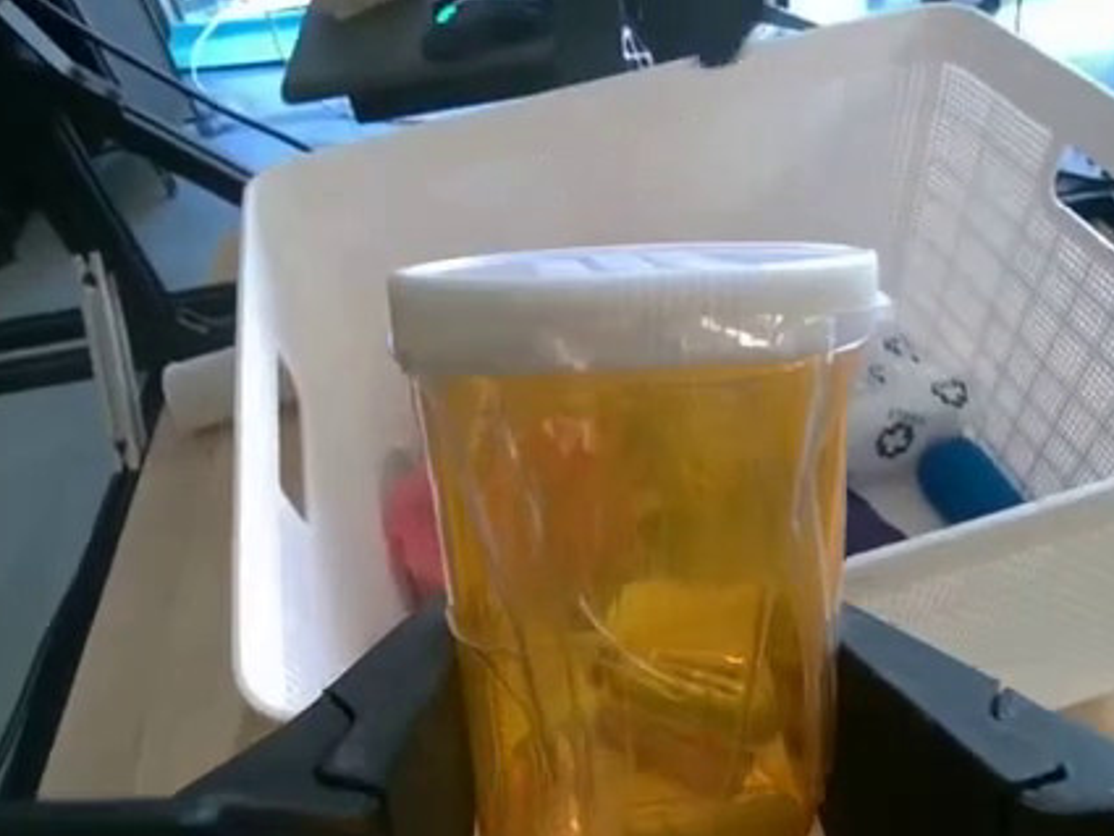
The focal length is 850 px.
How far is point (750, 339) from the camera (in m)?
0.068
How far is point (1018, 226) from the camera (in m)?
0.417
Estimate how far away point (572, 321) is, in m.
0.066
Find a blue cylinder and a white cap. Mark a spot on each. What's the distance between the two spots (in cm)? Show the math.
Blue cylinder: pixel (968, 480), depth ≈ 46.2 cm
White cap: pixel (638, 307), depth ≈ 6.6 cm
Difference in the image plane ≈ 21.2 cm
Depth difference = 46.2 - 6.6 = 39.6 cm
Distance = √(difference in the image plane² + depth difference²) = √(21.2² + 39.6²) = 44.9 cm
